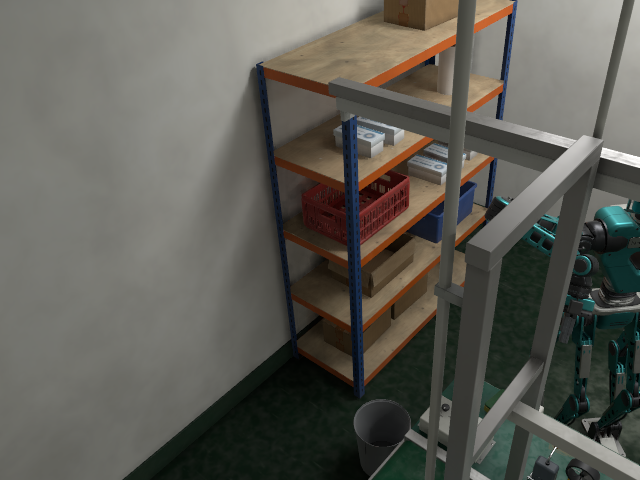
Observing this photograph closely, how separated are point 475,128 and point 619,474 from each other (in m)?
0.73

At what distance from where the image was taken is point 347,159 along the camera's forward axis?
218.0cm

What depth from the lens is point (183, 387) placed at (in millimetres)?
2642

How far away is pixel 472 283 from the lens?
87.7 centimetres

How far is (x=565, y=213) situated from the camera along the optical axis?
112.8 centimetres

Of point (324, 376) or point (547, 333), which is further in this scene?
point (324, 376)

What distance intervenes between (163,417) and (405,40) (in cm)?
187.4

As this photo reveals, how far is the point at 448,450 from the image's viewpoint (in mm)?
1129

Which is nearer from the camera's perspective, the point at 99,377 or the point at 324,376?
the point at 99,377

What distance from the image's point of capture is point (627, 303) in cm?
213.2

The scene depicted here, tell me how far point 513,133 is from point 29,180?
1374 mm

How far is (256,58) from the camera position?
227.5cm

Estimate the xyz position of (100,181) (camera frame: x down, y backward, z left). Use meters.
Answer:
(-0.190, -1.957, 0.713)

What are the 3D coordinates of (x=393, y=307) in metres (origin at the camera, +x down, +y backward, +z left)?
(0.358, -3.193, -0.389)

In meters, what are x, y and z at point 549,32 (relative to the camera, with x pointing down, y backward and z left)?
(-1.096, -3.183, -1.212)

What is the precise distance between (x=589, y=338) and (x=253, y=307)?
4.705ft

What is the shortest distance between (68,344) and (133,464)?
0.77m

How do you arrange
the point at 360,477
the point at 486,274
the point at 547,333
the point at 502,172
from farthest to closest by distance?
the point at 502,172
the point at 360,477
the point at 547,333
the point at 486,274

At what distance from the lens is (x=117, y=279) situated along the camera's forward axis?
84.77 inches

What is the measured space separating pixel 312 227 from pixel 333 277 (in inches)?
16.13

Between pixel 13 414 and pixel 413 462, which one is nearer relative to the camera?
pixel 413 462

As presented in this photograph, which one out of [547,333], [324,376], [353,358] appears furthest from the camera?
[324,376]

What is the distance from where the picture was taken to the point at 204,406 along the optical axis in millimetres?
2804
